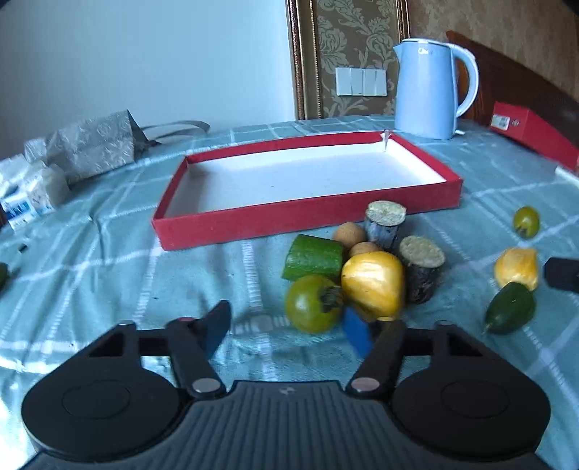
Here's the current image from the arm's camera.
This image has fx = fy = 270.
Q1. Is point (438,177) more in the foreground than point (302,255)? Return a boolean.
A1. False

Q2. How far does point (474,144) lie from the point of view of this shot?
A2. Around 0.482 m.

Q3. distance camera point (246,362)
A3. Around 0.141 m.

